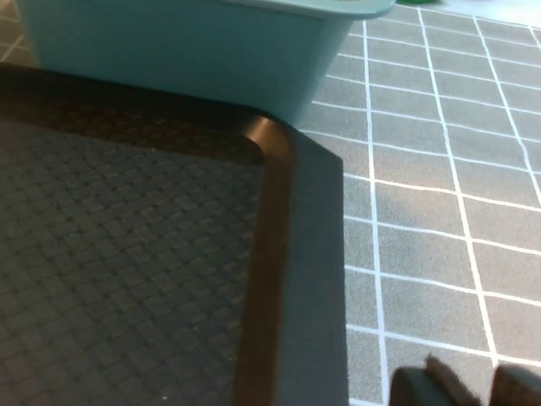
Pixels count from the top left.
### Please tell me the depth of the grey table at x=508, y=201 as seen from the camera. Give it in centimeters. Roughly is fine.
42 cm

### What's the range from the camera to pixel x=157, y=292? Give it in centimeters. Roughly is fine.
30 cm

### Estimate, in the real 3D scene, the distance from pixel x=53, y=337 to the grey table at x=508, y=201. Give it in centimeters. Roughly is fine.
28 cm

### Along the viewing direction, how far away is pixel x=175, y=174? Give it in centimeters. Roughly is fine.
38 cm

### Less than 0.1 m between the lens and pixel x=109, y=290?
No

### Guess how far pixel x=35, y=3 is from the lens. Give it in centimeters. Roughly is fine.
37 cm

